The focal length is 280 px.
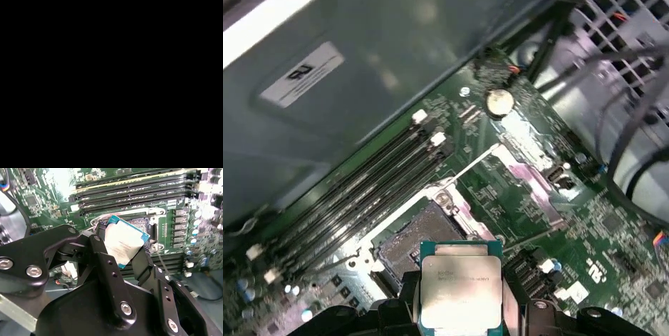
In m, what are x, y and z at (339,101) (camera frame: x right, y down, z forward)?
(-0.052, -0.032, 0.137)

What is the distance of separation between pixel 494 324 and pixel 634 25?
20.6 cm

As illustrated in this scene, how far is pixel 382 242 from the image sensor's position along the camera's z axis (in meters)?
0.207

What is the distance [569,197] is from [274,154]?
194mm

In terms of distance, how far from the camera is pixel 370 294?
0.205 metres

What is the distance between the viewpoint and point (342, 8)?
3.48 inches

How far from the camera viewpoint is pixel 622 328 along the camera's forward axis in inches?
3.66

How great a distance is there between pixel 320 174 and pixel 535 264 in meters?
0.167

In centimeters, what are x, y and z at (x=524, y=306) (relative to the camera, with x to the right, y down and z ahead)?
(3.0, 5.3, 10.7)

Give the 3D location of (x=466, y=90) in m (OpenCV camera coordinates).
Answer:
(0.015, -0.059, 0.215)

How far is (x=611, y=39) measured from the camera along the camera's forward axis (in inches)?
8.23

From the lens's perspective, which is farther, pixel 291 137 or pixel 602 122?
pixel 602 122

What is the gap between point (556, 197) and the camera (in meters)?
0.211

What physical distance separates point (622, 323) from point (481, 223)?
109 millimetres

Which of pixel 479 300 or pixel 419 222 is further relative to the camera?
pixel 419 222

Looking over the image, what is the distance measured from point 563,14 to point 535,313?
0.219 meters

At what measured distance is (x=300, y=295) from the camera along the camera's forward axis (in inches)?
8.08

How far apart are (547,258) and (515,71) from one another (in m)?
0.131

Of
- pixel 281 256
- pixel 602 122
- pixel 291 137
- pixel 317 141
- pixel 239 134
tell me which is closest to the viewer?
pixel 239 134

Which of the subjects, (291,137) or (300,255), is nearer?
(291,137)

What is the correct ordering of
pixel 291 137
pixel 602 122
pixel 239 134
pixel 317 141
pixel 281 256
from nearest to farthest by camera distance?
pixel 239 134
pixel 291 137
pixel 317 141
pixel 281 256
pixel 602 122

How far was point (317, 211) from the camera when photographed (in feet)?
0.679

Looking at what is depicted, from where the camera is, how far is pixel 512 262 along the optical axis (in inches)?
8.04
